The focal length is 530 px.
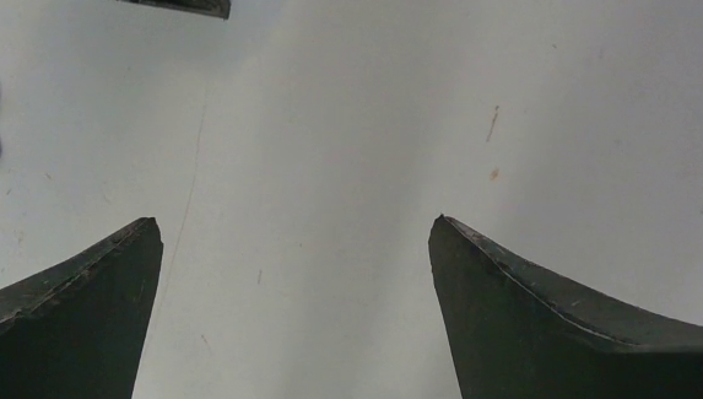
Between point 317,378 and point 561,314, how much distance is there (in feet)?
1.042

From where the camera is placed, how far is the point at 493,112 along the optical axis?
1.202ft

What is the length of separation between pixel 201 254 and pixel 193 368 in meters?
0.084

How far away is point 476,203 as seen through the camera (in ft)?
1.208

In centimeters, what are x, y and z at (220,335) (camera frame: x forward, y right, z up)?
(38.4, -9.7, -9.9)

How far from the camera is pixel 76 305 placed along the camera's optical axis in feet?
0.291

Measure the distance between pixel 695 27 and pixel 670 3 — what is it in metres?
0.022

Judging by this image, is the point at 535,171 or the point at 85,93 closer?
the point at 535,171

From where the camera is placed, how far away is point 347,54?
0.373 meters

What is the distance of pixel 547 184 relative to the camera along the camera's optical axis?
14.35 inches

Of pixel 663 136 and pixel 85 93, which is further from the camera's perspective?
pixel 85 93

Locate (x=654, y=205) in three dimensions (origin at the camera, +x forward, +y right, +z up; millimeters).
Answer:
(360, 193, -3)

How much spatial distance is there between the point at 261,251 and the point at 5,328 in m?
0.313

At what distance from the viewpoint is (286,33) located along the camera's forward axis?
37.6 centimetres

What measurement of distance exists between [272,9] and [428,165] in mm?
160

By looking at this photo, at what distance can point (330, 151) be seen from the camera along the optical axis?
1.231 ft

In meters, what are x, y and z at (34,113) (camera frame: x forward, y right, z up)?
(0.393, -0.253, 0.068)

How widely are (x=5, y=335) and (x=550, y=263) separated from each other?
34.7cm

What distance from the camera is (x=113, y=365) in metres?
0.108

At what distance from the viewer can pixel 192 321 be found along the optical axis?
0.385m
